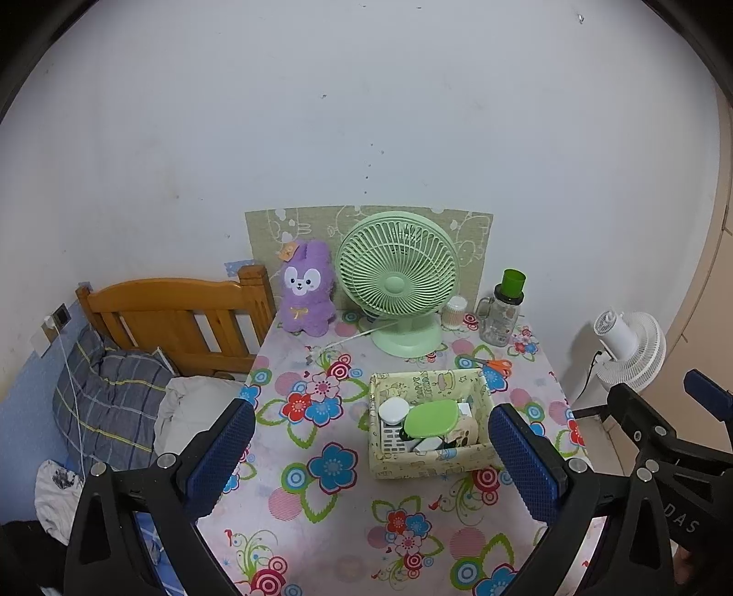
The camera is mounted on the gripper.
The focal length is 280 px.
Q1. Find the distance between point 359,504 and the camera. Round it.
A1. From the lens, point 359,504 is about 15 in away.

Q2. At what distance from the camera does point 551,288 appear? Round it.
A2. Point 551,288 is at a depth of 28 in.

Q3. So how far is point 359,504 from point 500,252? Round it.
A3. Point 359,504 and point 500,252 sit about 26 in from each other.

